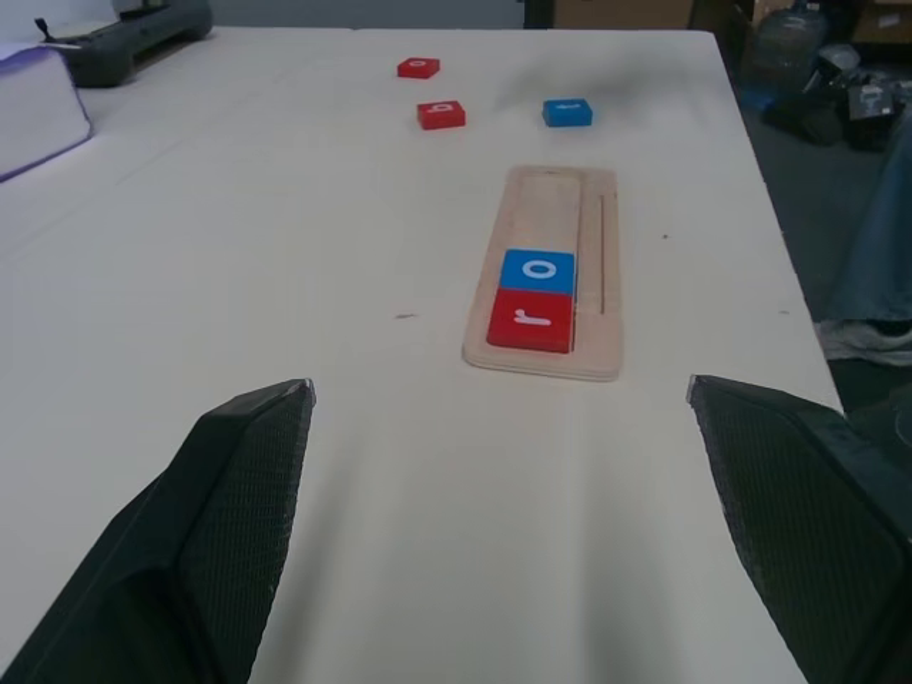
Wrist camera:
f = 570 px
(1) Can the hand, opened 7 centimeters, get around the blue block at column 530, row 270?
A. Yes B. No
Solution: A
